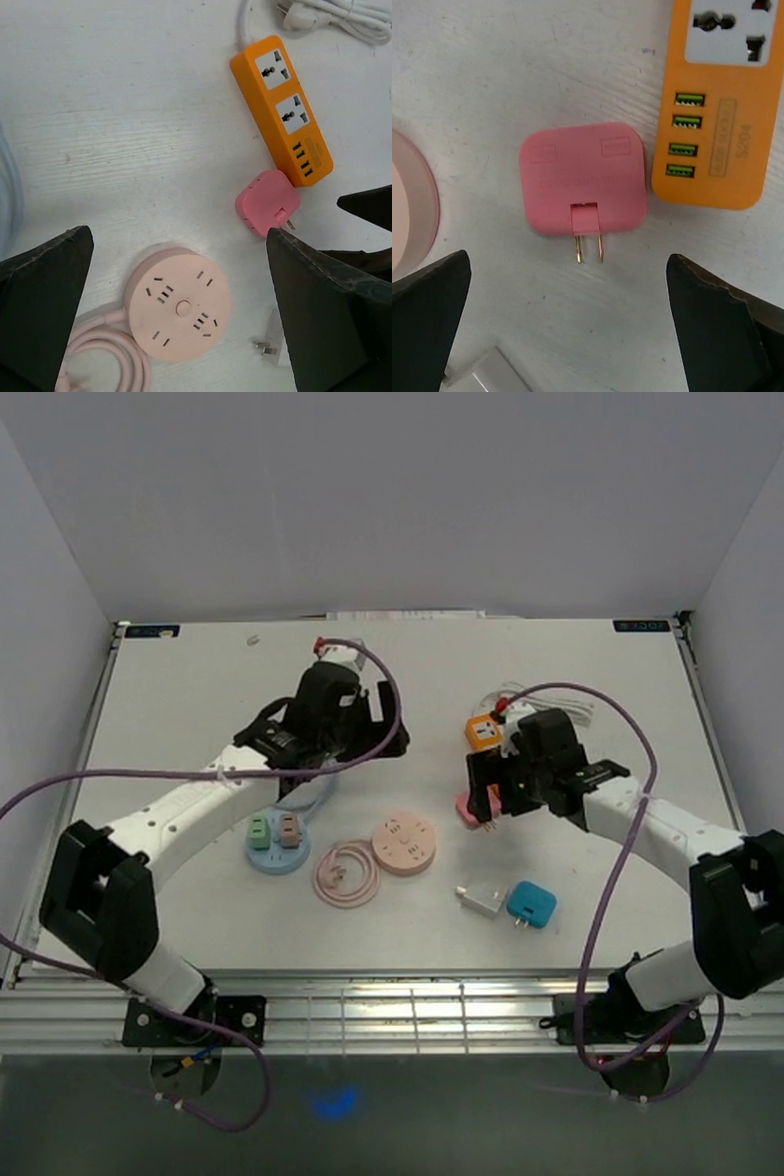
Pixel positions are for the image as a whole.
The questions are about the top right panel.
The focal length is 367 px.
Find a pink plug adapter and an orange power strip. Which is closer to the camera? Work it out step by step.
Pink plug adapter: at (582, 181), depth ≈ 18.8 cm
Orange power strip: at (723, 94), depth ≈ 15.5 cm
Compare the depths: 15.5 < 18.8
Closer to the camera: orange power strip
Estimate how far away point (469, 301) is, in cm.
23.2
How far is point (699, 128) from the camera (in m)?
0.161
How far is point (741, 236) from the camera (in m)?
0.194
